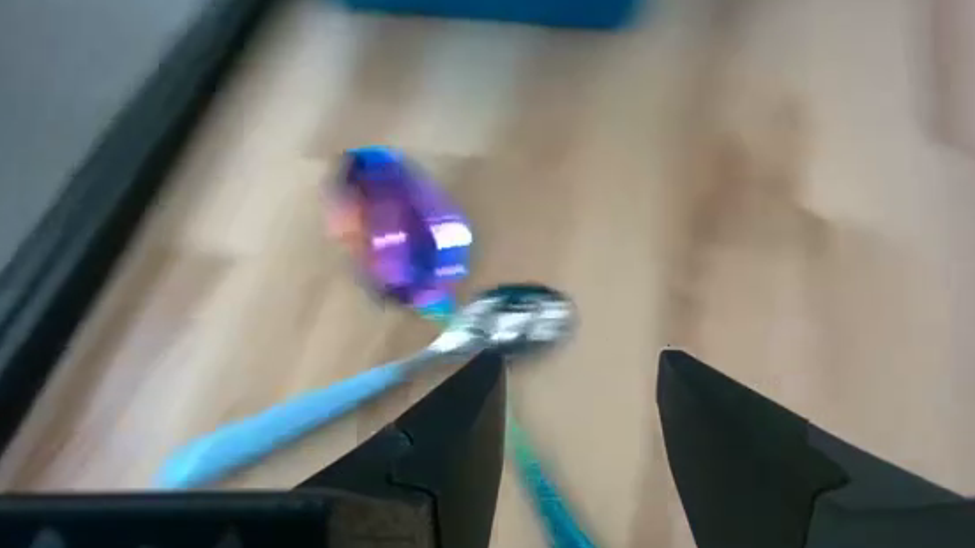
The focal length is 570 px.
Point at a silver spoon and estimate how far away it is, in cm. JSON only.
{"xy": [516, 320], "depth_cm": 21.3}
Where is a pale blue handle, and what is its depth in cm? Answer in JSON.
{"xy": [241, 442], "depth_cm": 19.8}
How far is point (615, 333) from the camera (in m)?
0.21
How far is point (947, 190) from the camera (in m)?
0.23
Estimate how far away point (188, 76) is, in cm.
27.0
